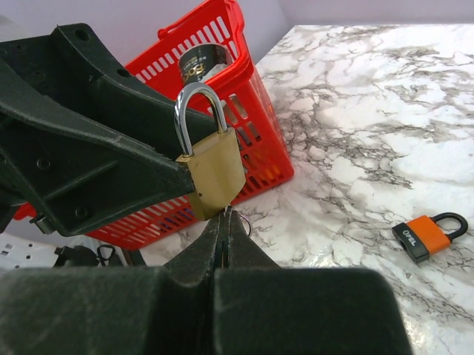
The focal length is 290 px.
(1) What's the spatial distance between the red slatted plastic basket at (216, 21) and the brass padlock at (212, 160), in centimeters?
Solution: Around 51.1 cm
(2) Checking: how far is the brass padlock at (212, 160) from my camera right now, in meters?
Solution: Around 0.129 m
